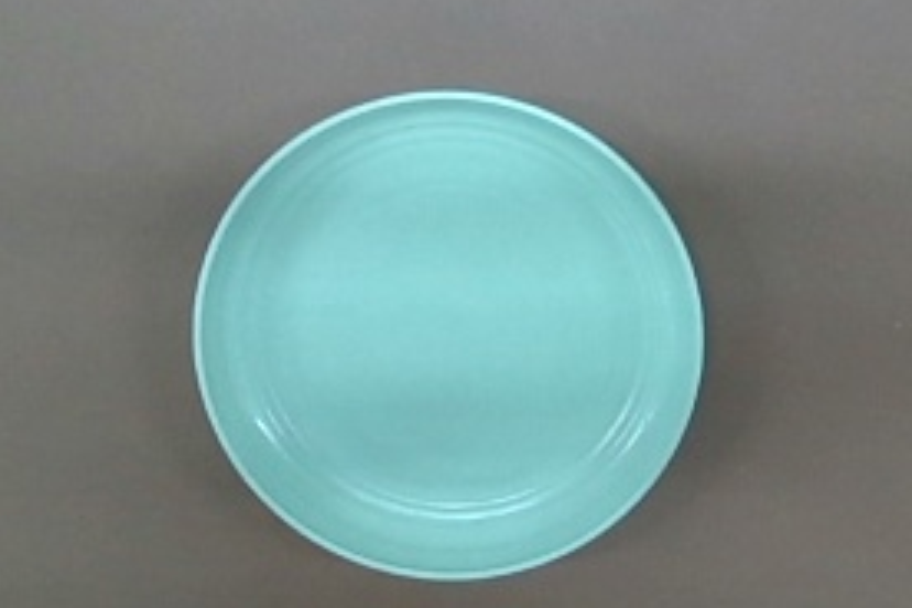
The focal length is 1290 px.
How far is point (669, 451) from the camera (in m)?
0.504
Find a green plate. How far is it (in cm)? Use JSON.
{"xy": [451, 318], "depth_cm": 51.2}
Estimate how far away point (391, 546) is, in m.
0.519
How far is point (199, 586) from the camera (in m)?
0.543
